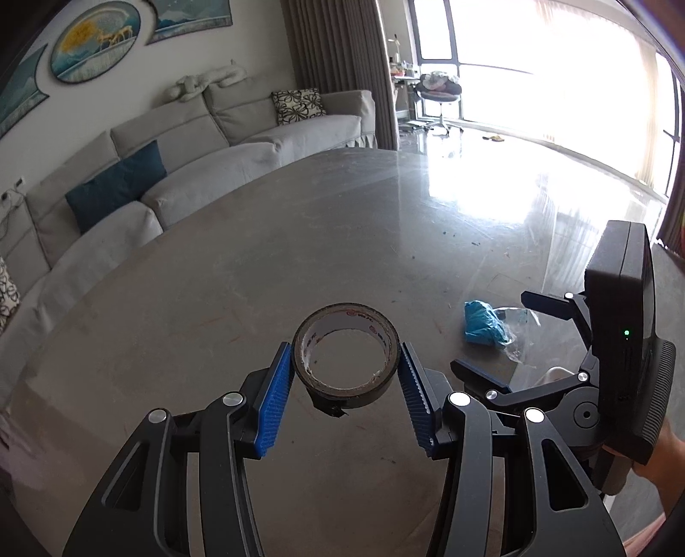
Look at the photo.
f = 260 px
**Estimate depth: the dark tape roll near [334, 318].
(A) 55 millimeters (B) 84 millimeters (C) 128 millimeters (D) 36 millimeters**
(C)

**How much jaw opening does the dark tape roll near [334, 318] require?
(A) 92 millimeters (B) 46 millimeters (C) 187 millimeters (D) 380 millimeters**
(B)

